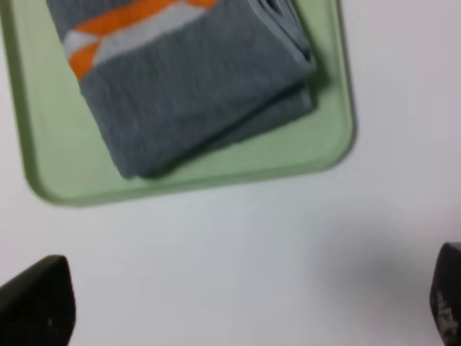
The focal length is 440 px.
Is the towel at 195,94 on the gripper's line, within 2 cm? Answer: No
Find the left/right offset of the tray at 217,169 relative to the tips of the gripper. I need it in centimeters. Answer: 1.6 to the left
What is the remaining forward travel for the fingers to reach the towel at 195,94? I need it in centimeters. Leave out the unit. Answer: 20.8
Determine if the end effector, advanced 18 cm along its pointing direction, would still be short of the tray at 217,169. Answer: Yes
